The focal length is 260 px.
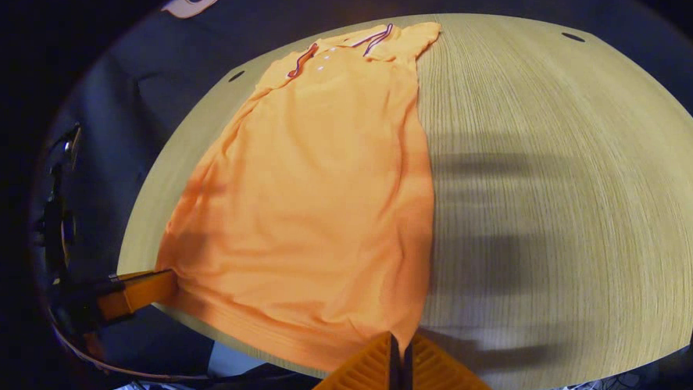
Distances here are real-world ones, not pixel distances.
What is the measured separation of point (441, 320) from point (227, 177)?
25.5 centimetres

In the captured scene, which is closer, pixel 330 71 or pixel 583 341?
pixel 583 341

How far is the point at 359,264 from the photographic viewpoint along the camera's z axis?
0.494ft

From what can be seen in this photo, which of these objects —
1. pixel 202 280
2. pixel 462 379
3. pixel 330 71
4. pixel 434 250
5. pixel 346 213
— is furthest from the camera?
pixel 330 71

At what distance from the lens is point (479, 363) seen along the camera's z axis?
0.094 m

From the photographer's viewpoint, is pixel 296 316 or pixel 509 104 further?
pixel 509 104

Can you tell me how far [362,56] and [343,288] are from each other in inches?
13.70

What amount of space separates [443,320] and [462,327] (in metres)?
0.012

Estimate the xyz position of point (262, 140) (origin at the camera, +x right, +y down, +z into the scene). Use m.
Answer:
(-0.097, -0.073, 0.271)

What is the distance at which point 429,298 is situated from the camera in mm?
128

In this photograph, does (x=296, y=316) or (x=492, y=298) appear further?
(x=296, y=316)

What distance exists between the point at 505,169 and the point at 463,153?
3.5cm

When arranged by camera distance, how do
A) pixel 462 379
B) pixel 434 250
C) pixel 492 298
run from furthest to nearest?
1. pixel 434 250
2. pixel 492 298
3. pixel 462 379

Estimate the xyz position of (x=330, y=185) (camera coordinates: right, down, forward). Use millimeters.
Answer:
(-13, -8, 195)

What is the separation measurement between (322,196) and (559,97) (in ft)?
0.847

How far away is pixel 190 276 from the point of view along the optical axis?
0.678 feet

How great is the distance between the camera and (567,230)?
112 mm

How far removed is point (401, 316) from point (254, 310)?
112 mm

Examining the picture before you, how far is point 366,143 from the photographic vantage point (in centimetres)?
20.6

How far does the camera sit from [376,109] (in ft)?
0.751

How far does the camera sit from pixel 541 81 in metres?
0.188

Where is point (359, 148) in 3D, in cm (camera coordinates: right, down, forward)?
(0.9, -4.4, 20.6)

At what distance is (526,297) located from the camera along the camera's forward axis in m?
0.104
